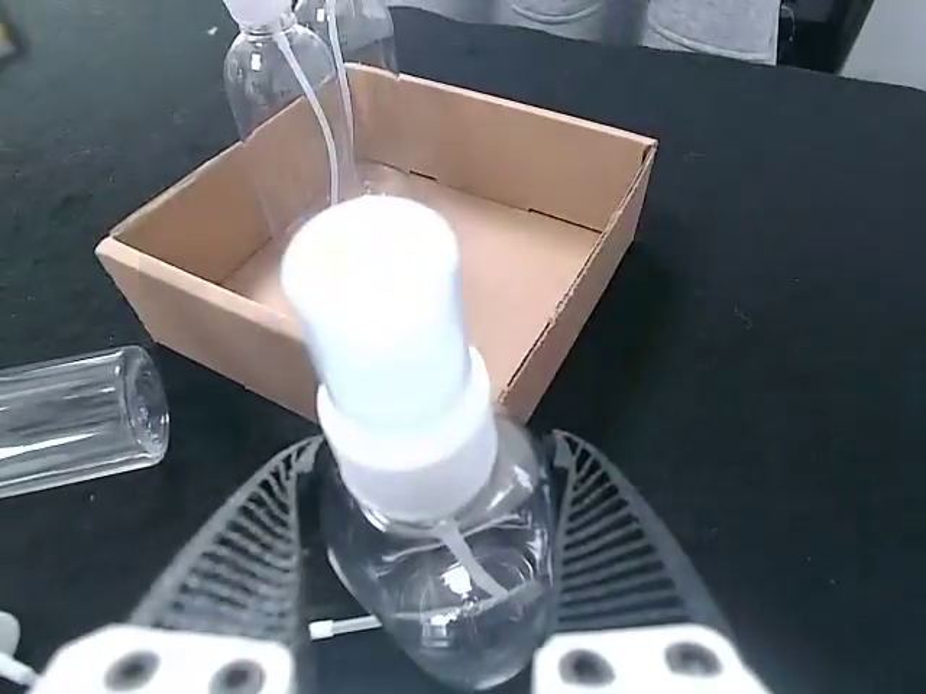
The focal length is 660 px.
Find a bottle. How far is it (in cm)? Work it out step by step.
Location: (281, 80)
Opposite edges: (236, 123), (339, 95)
Size in the image = √((339 - 236)² + (123 - 95)²) = 107 px
Real size ≈ 4.1 cm
Distance = focal length · real size / size in the image = 660 · 4.1 / 107 = 25.3 cm
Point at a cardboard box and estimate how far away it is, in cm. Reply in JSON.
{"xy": [538, 188], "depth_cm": 30.2}
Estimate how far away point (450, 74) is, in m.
0.402
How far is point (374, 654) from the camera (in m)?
0.191
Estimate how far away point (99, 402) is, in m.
0.211
